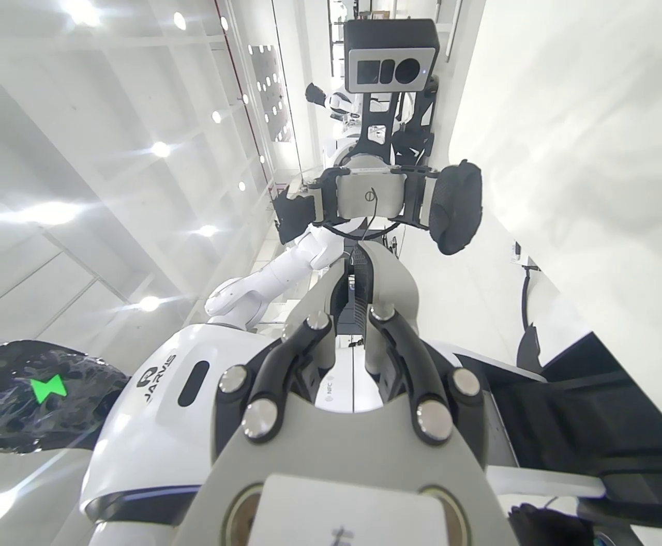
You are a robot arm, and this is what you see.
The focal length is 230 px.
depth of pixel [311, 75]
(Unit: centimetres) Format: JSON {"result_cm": 571.7}
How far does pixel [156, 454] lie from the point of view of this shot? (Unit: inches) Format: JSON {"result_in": 12.6}
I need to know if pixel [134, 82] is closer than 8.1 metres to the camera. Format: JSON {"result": true}
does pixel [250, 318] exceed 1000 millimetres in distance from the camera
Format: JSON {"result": false}
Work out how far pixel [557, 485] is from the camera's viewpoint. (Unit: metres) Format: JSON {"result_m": 0.403}
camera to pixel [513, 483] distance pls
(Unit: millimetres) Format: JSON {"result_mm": 358}
